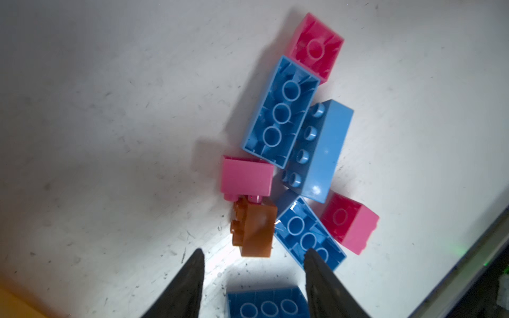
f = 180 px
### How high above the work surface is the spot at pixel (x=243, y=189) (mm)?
31

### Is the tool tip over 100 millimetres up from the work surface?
no

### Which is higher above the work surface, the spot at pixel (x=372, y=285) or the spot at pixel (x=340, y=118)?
spot at pixel (x=340, y=118)

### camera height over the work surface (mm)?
137

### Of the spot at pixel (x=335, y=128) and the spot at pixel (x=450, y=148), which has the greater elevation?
spot at pixel (x=335, y=128)

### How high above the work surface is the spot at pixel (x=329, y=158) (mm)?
31

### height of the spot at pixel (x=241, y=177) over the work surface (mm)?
31

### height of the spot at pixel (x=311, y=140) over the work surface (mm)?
26

